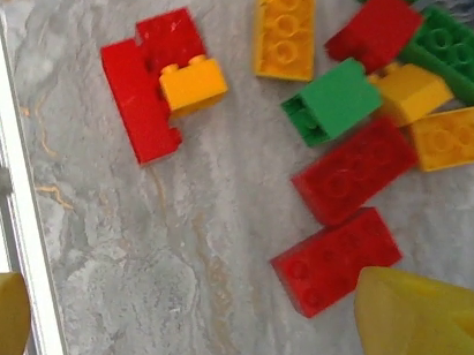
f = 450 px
In this frame rotated by 180 degrees, is the small yellow lego located at <195, 87> to the left or right of the yellow brick located at <285, 0>?
Right.
A vertical line sweeps across the photo from left to right. Which does it reach last, the yellow brick located at <285, 0> or the small yellow lego located at <195, 87>?
The yellow brick.
Does a band rising from the image's bottom edge touch the yellow brick located at <285, 0> before it touches the small yellow lego located at <195, 87>?
No.
